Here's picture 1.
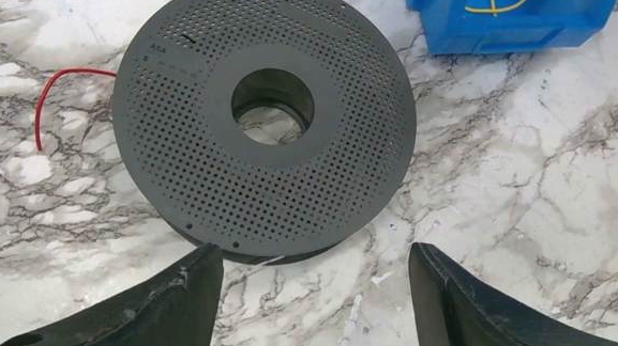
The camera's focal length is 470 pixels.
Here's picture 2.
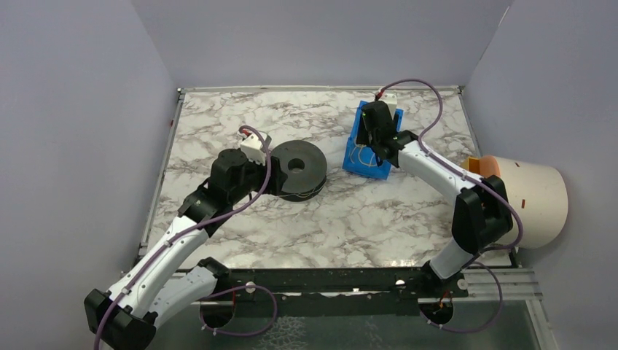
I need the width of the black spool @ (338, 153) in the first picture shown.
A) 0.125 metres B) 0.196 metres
B

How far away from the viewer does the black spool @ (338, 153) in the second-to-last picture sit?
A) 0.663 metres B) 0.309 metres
B

